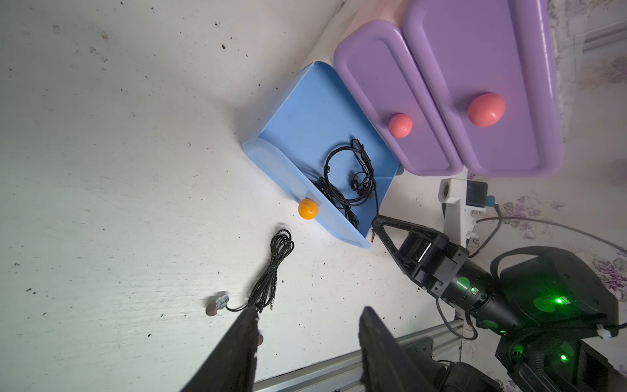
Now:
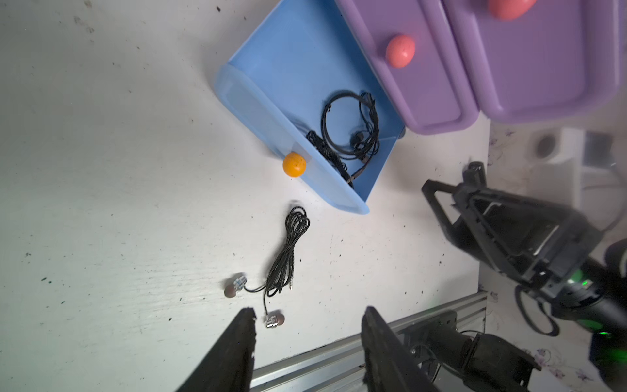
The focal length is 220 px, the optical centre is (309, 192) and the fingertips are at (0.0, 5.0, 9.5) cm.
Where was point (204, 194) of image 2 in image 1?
[195, 214]
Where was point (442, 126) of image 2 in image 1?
[435, 171]
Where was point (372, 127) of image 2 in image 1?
[367, 168]
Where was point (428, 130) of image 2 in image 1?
[423, 173]
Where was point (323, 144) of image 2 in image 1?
[327, 186]
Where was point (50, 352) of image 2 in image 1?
[24, 364]
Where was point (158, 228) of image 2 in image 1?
[147, 244]
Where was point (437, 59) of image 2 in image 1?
[431, 130]
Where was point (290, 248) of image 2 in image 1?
[273, 269]
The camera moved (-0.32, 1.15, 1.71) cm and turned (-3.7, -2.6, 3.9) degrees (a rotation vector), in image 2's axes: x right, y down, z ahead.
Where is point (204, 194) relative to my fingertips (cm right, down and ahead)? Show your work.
In image 1: (195, 214)
Lens distortion: small, but non-square pixels can throw off triangulation
Depth ≈ 21.1 cm
Right of the camera = (x − centre x) × depth ÷ focal length = (204 − 309) × 21.1 ÷ 220 = -10.1 cm
Down from the camera = (y − centre y) × depth ÷ focal length = (194 − 192) × 21.1 ÷ 220 = 0.2 cm
From the fingertips = (right, down, depth) − fingertips = (-10.1, 0.2, 21.1) − (0.0, 5.0, 9.5) = (-10.1, -4.8, 11.6) cm
Between the fingers? no
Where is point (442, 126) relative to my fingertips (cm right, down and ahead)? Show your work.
In image 1: (435, 171)
Lens distortion: small, but non-square pixels can throw off triangulation
Depth ≈ 22.7 cm
Right of the camera ≈ 13.8 cm
Down from the camera ≈ -6.4 cm
From the fingertips = (right, down, depth) − fingertips = (13.8, -6.4, 22.7) − (0.0, 5.0, 9.5) = (13.8, -11.4, 13.2) cm
Between the fingers? no
